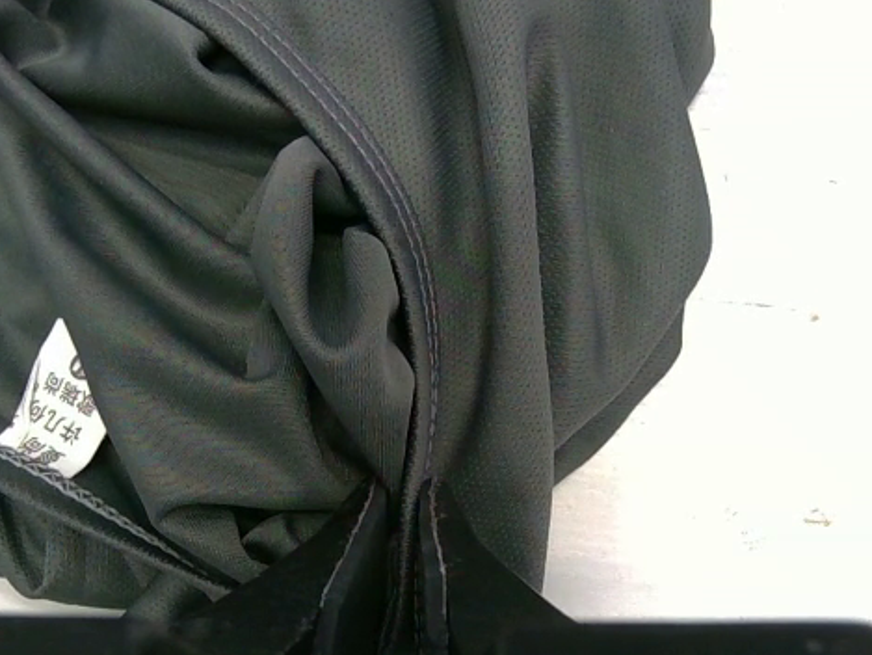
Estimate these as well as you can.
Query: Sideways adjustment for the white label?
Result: left 7.4 centimetres
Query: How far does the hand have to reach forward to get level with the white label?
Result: 1.2 centimetres
